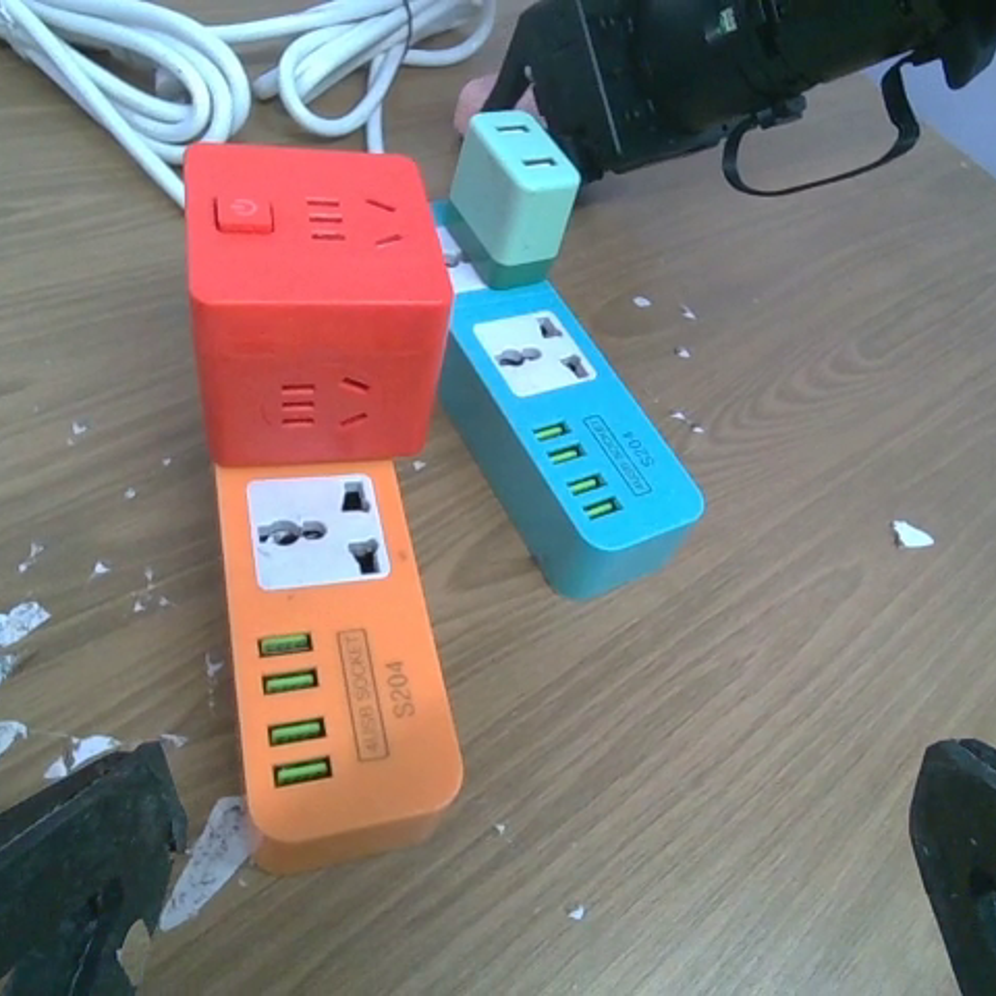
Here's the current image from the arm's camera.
Prompt: Making a two-panel strip of the teal power strip @ <604, 503> and the orange power strip @ <345, 725> arranged as they are in the photo, which panel goes on the right, the orange power strip @ <345, 725> or the teal power strip @ <604, 503>?
Response: the teal power strip

Prompt: Would shoving the orange power strip @ <345, 725> leftward bring it closer to the middle of the picture?
Response: no

Prompt: If a pointer landed on the red cube socket when it was meant for the teal power strip @ <604, 503>, which direction would correct it, right or left?
Response: right

Prompt: Would the left arm have the shorter reach to the red cube socket, if arms stood at the photo's left and right edges?
Response: yes

